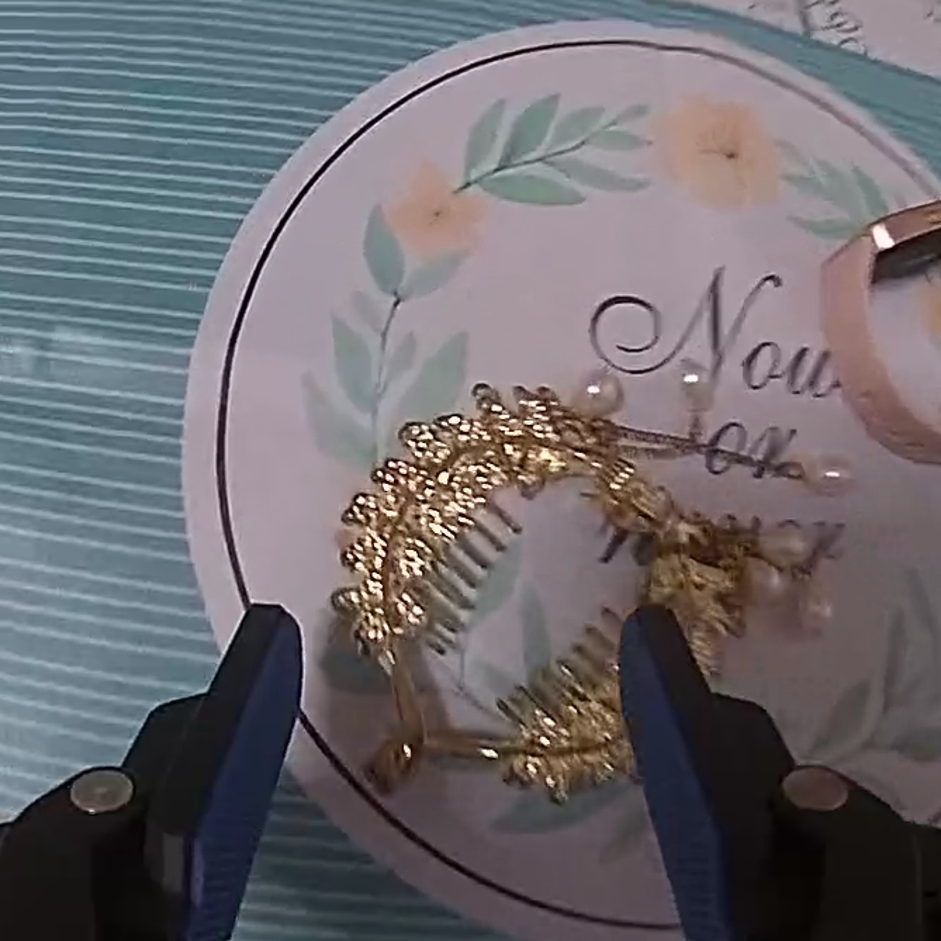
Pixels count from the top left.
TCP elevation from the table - 1.9 centimeters
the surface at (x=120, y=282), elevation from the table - 0.0 centimeters
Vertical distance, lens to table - 15.2 centimeters
